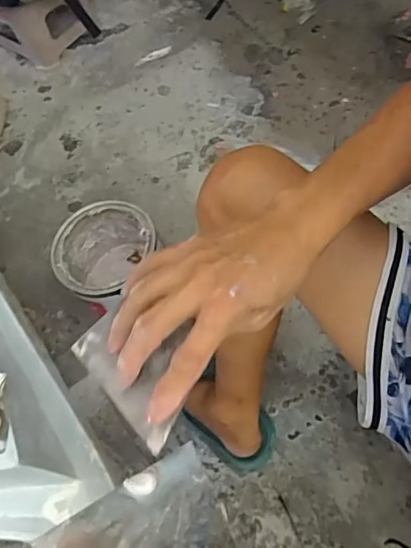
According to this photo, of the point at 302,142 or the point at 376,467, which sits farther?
the point at 302,142

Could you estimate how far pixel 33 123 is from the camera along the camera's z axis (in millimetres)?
1152

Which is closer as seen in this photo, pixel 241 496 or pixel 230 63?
pixel 241 496

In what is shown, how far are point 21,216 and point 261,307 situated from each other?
853mm

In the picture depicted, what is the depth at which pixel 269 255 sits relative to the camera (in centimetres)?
32.7

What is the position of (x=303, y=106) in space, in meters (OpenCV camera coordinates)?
(0.223, -0.380, 1.077)

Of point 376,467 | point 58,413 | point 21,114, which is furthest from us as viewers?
point 21,114

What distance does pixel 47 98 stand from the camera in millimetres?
1169

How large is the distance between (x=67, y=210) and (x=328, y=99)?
24.74 inches

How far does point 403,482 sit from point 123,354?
61.1 cm

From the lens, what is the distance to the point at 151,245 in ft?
2.505

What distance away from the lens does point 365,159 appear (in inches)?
14.59

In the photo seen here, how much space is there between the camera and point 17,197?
42.17 inches

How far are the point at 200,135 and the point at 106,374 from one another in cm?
80.5

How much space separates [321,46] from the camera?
115.1 cm

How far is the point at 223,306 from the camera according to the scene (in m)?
0.313

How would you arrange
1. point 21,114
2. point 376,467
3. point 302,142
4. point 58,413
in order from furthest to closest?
point 21,114
point 302,142
point 376,467
point 58,413

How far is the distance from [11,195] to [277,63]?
0.688 m

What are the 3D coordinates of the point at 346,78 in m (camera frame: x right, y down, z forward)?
(0.331, -0.456, 1.095)

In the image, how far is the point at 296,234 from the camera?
1.091 feet

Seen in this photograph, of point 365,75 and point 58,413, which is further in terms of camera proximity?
point 365,75

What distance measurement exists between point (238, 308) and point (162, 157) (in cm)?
81.0

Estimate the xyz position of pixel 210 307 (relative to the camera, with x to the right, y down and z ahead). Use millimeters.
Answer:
(3, 19, 313)
